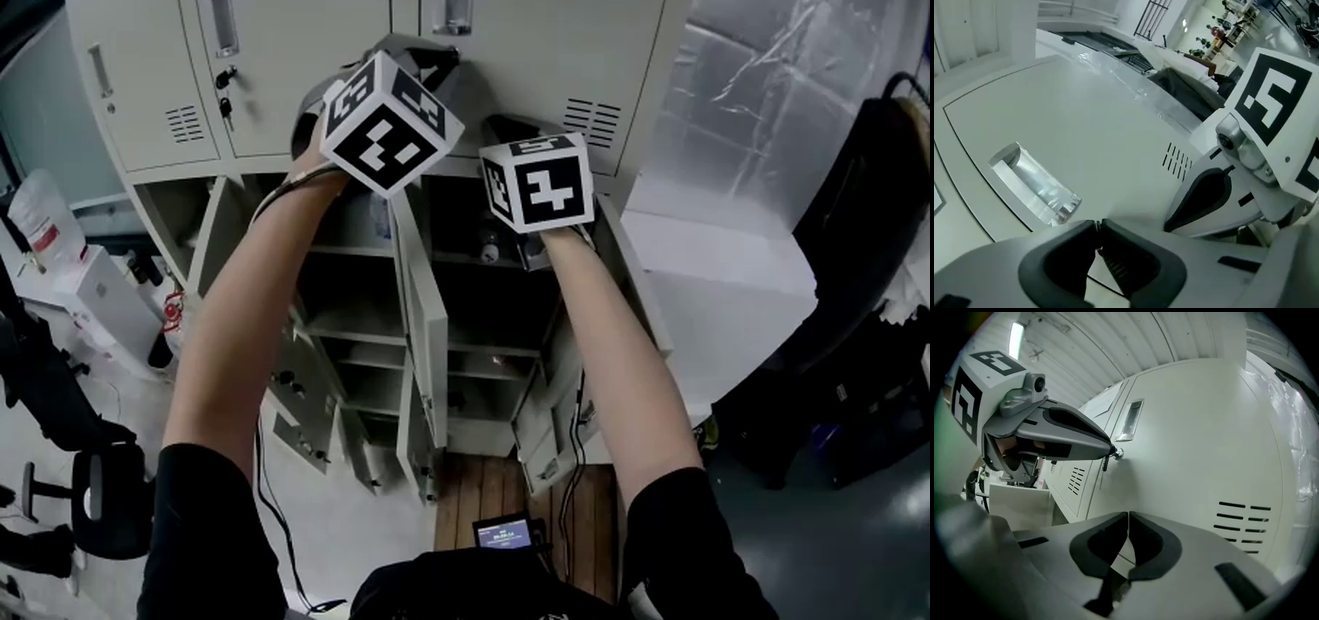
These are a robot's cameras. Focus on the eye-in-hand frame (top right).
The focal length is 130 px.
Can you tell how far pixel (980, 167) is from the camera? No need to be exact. 3 in
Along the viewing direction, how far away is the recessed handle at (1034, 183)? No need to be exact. 4 in
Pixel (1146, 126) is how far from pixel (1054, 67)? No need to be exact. 10 in
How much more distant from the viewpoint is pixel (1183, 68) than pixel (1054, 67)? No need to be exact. 25 in
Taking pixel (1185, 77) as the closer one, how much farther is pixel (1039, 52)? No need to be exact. 9 in
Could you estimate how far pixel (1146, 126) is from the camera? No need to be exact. 9 in
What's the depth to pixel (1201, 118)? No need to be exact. 37 in
